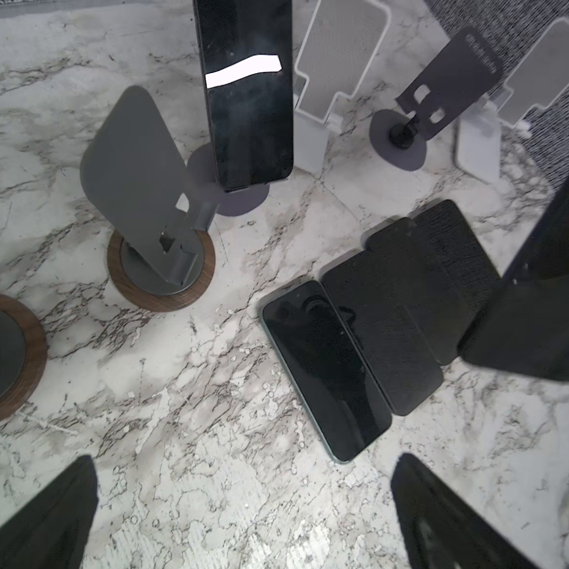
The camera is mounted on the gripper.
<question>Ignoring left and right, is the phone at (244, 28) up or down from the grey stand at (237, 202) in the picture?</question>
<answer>up</answer>
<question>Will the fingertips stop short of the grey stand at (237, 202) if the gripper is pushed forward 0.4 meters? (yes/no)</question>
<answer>No.</answer>
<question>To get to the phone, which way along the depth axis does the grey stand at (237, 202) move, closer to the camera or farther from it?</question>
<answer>closer</answer>
